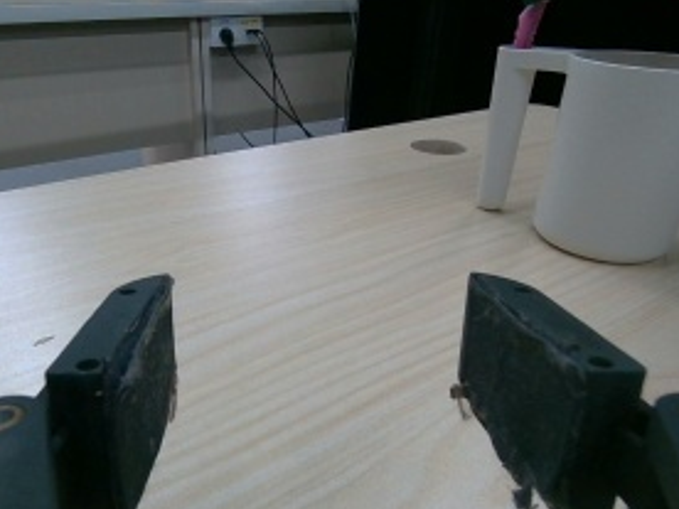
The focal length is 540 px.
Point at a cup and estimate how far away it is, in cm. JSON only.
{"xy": [638, 151], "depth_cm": 25.0}
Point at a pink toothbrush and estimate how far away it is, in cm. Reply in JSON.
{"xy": [530, 23], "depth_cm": 29.4}
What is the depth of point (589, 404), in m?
0.069
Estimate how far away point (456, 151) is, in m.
0.467
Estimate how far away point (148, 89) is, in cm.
148.0
